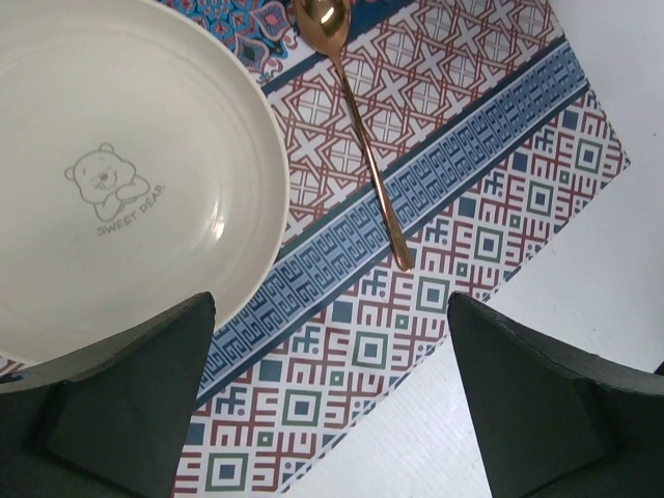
<question>How far away from the viewer does the surface at (129,322) sit, in m?</question>
<answer>The depth is 0.241 metres.</answer>
<question>So how far away from us is the surface at (227,24) in this picture, in m?</question>
<answer>It's about 0.254 metres away.</answer>
<question>In this picture, how far from the camera is the surface at (203,307), in m?</question>
<answer>0.137 metres.</answer>
<question>Depth to the surface at (375,384), please. I need it in m.</question>
<answer>About 0.298 metres from the camera.</answer>
